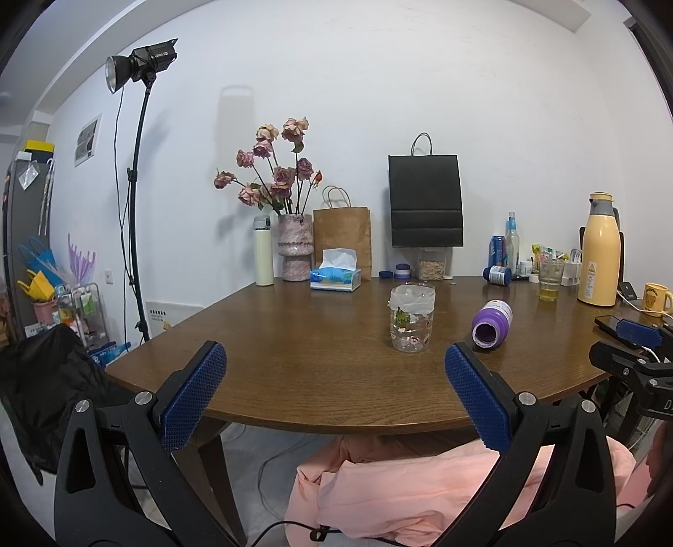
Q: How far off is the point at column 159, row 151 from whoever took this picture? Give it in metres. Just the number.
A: 1.006
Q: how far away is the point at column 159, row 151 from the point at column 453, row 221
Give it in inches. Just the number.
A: 54.4
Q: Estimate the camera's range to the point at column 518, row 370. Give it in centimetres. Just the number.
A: 26.0
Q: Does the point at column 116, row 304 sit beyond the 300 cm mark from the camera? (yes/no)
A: no
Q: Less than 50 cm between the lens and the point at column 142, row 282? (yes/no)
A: no
